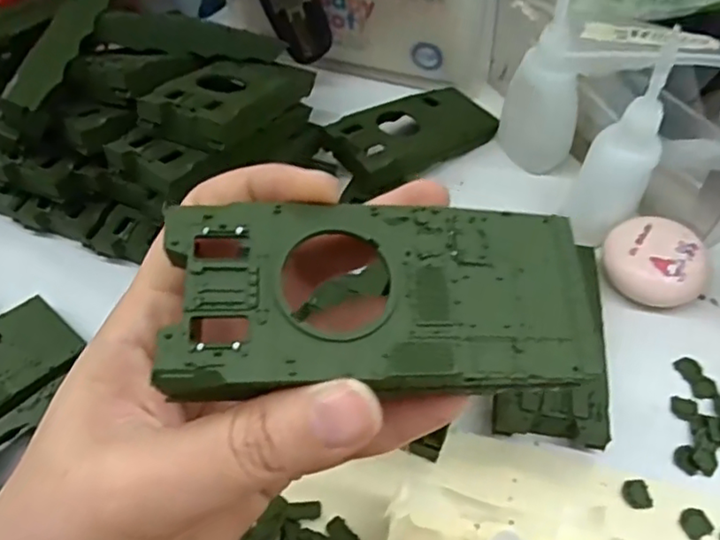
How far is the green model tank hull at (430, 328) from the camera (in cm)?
15.0
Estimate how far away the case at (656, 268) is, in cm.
30.3
